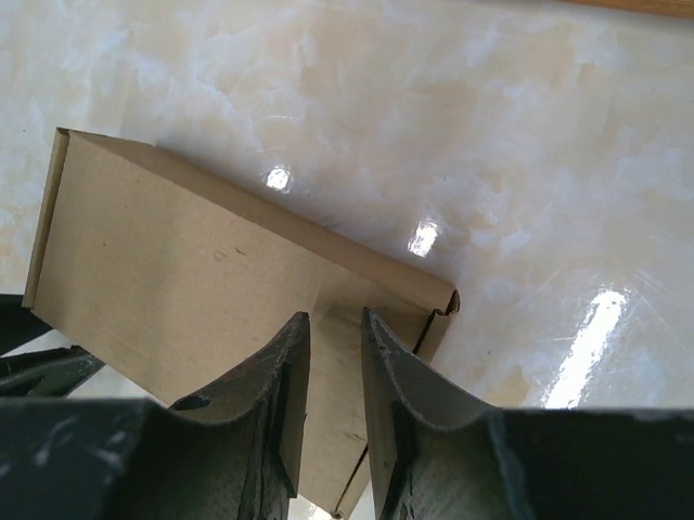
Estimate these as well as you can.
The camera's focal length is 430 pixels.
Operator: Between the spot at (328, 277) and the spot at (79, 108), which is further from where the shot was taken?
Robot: the spot at (79, 108)
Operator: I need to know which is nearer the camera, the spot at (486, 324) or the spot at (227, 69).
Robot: the spot at (486, 324)
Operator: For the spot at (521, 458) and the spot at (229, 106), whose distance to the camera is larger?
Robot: the spot at (229, 106)
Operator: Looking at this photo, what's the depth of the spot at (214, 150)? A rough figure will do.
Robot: 22 cm
